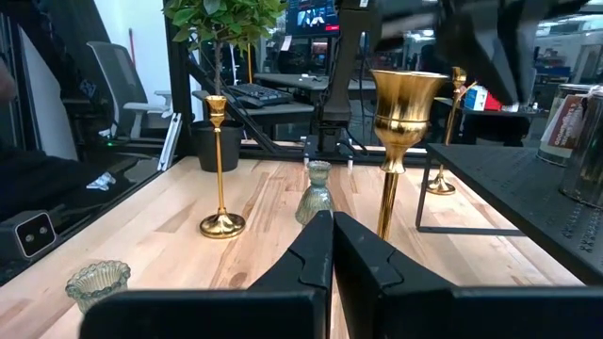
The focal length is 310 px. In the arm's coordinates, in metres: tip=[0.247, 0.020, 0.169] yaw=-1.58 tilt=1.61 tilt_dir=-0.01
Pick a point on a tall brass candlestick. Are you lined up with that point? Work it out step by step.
Tall brass candlestick: at (222, 225)
Going straight down, the gripper lands: below the image
Offset right in the image ≈ -0.132 m
Offset up in the image ≈ 0.306 m
Image right, in the arm's axes = (cos(yaw), sin(yaw)) = (cos(-1.58), sin(-1.58)) = (-0.009, -1.000)
Image up, in the arm's axes = (-sin(yaw), cos(yaw)) = (1.000, -0.009)
Move = offset right × image right + offset up × image up = -0.132 × (-0.009, -1.000) + 0.306 × (1.000, -0.009) = (0.307, 0.129) m
Target = tip + move = (0.247, 0.020) + (0.307, 0.129) = (0.554, 0.149) m
Length of the move = √(0.307² + 0.129²) = 0.333 m
Lined up (within 0.02 m)? 0.333 ≥ 0.02, so no
